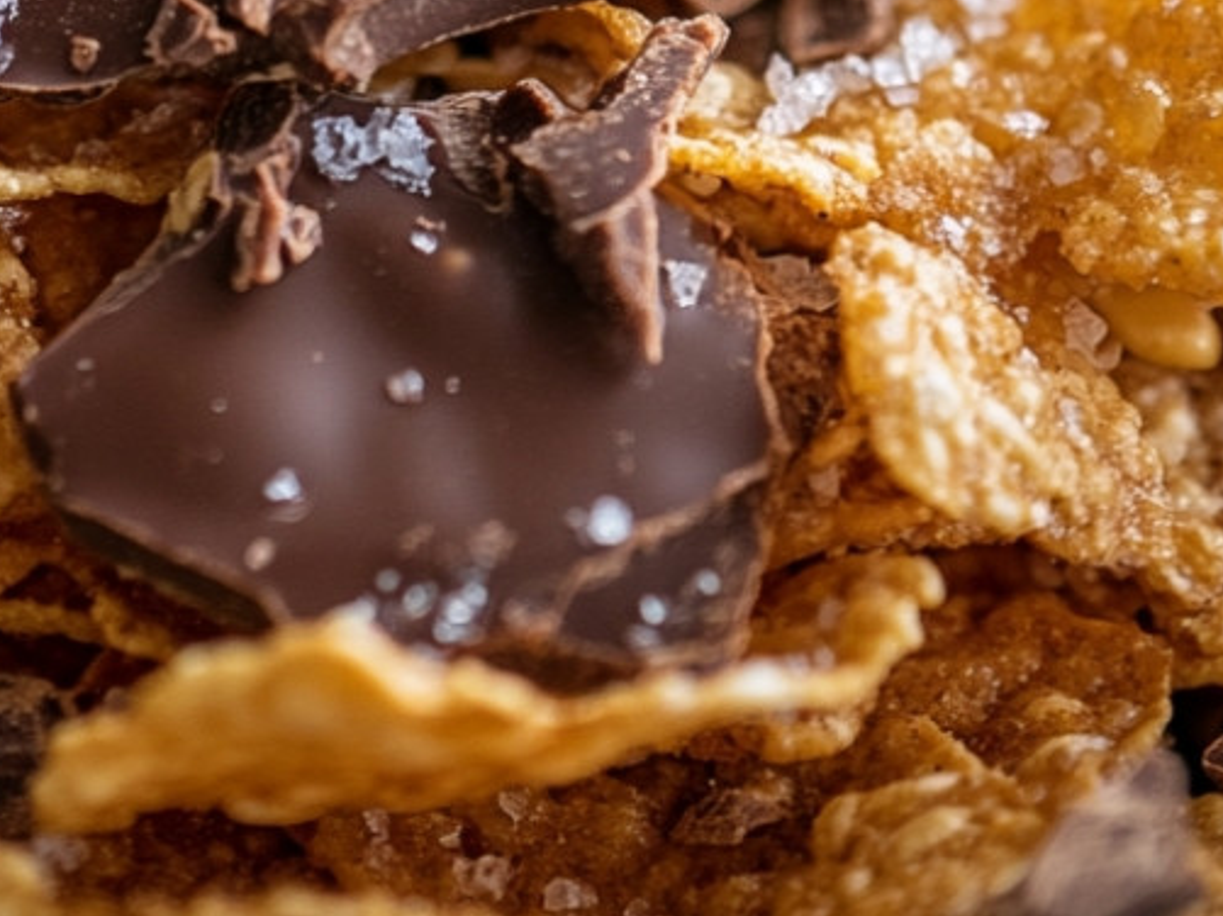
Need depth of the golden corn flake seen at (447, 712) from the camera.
approx. 13.5 cm
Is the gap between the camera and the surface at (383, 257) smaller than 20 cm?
yes
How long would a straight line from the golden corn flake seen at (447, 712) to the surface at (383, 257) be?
approx. 2.1 cm
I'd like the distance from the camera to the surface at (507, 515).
approx. 14.6 cm
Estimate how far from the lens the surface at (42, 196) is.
approx. 15.6 cm
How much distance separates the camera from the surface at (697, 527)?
approx. 14.7 cm
